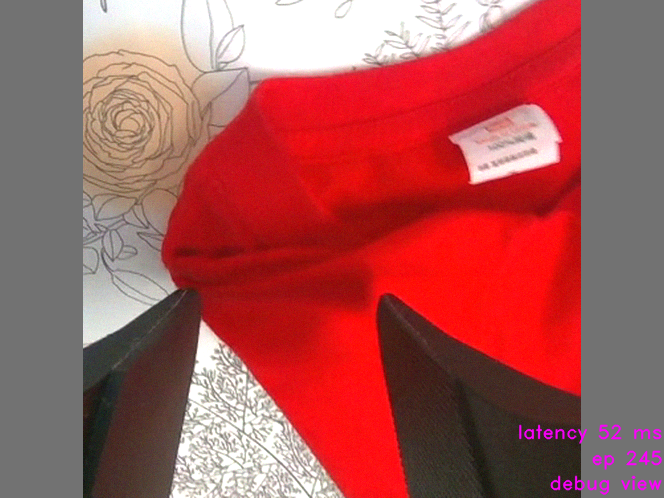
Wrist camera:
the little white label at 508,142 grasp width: 26 millimetres
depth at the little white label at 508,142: 150 millimetres
